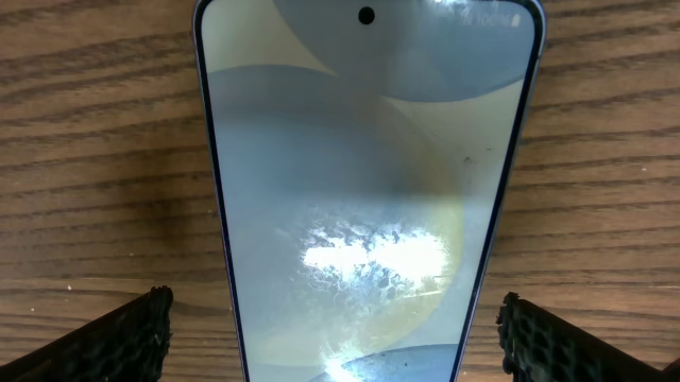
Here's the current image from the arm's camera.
How far ahead, along the approach direction, is the phone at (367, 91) from the gripper fingers (millimetres)? -> Approx. 9mm.
Where is the phone vertically relative to where my hand is pointing, in the wrist camera image (millimetres)? -> Up 58mm.
Sideways, where's the phone compared to the fingertips (millimetres)? -> Right 7mm.
